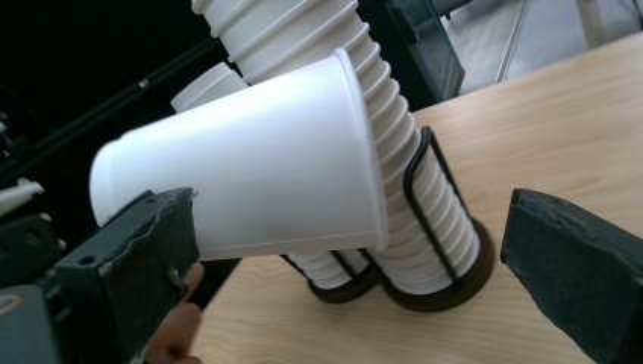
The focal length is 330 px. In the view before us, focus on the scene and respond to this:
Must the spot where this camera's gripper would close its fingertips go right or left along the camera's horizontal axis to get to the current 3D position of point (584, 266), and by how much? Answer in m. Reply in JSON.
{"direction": "right", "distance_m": 0.042}

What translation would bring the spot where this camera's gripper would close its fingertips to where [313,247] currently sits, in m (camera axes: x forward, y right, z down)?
(0.018, -0.012, 0.020)

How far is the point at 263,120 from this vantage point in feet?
0.384

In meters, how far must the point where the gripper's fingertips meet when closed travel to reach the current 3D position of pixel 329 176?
0.010

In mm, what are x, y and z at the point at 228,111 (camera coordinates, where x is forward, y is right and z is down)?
(123, -35, -26)

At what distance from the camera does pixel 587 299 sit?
0.062 metres

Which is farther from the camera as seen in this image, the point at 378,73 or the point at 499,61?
the point at 499,61

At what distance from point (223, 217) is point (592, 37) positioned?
179.1 cm

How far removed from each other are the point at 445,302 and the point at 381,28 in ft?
4.706

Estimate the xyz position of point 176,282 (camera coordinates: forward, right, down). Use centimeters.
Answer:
(7.6, -3.3, 2.3)

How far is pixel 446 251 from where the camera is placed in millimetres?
250

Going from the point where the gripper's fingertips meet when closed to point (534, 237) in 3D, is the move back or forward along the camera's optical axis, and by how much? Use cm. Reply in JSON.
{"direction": "back", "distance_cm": 3.7}

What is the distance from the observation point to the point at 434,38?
5.979 feet

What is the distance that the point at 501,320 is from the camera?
0.762ft

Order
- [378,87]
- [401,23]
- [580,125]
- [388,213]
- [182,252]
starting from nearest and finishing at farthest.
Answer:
[182,252] < [378,87] < [388,213] < [580,125] < [401,23]

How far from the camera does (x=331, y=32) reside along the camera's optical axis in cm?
17.9

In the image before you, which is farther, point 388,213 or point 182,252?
point 388,213

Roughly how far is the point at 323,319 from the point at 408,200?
18.3cm

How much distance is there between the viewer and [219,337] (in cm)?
41.8

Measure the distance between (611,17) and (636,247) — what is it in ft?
6.285

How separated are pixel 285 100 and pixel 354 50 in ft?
0.298

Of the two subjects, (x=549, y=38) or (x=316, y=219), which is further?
(x=549, y=38)

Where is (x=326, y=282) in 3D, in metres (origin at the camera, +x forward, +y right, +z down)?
(0.340, 0.007, 0.104)

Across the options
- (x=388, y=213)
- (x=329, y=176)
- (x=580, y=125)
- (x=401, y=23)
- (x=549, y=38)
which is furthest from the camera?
(x=549, y=38)

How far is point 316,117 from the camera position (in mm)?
113

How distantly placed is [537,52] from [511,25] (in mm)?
697

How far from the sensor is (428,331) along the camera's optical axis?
10.16 inches
